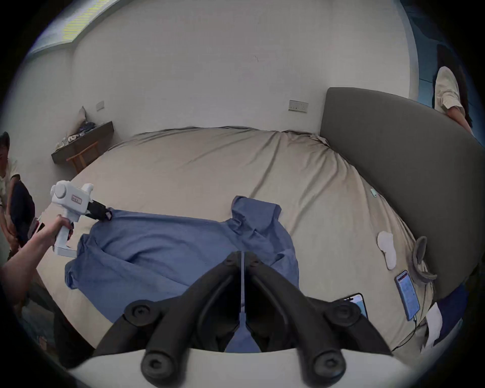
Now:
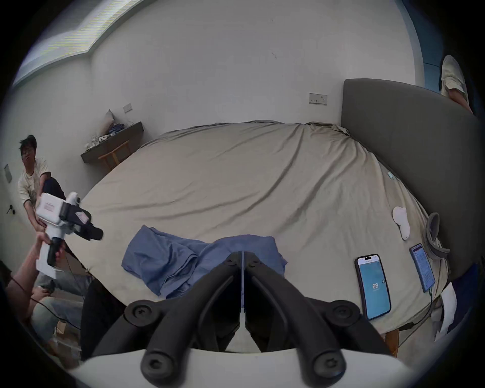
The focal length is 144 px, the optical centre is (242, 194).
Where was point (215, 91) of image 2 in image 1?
[190, 92]
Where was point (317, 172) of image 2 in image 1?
[294, 190]
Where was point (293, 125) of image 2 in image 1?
[269, 133]
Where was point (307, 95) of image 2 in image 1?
[286, 102]
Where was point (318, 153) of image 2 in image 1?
[296, 166]
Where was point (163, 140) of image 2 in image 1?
[131, 143]
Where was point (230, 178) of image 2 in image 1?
[192, 196]
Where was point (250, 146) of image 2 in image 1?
[220, 155]
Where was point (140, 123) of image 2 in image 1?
[111, 123]
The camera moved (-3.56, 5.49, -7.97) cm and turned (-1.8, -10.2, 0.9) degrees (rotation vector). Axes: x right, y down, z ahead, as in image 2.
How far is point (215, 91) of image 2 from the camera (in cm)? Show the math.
In image 1: (190, 92)
Lens distortion: too large to triangulate
Depth: about 113.1 cm
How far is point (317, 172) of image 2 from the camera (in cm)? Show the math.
In image 1: (294, 190)
Lens distortion: too large to triangulate
Depth: about 53.6 cm
